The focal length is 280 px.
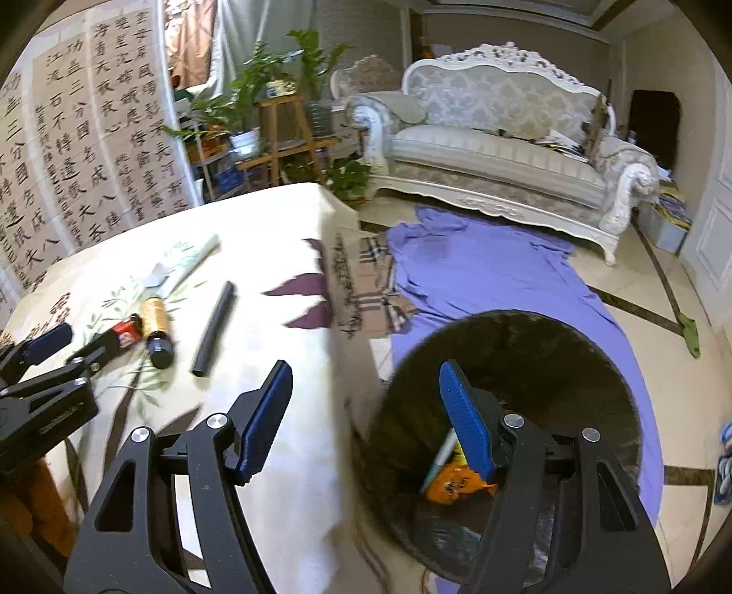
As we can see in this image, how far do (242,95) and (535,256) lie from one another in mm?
1648

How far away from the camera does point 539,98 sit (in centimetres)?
131.4

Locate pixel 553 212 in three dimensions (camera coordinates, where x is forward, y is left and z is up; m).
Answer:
(1.236, -1.006, 0.448)

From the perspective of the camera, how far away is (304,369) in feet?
0.542

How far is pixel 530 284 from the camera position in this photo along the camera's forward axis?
1.094 meters

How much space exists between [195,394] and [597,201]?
1.666 metres

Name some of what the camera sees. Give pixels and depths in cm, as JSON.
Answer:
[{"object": "black-lined bin", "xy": [525, 357], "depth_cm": 29.0}]

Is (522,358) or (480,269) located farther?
(480,269)

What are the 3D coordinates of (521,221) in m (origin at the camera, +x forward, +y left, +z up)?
(1.370, -0.857, 0.411)

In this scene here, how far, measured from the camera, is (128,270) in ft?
0.923

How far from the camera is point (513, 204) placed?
1.341 m

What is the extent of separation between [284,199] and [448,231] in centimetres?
121.4

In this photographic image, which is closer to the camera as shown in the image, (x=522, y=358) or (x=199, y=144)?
(x=522, y=358)

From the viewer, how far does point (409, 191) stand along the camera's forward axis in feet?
5.324

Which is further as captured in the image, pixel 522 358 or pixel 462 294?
pixel 462 294

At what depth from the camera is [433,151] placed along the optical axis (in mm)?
1375

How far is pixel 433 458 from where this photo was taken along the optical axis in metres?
0.279

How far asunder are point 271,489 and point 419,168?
1664mm
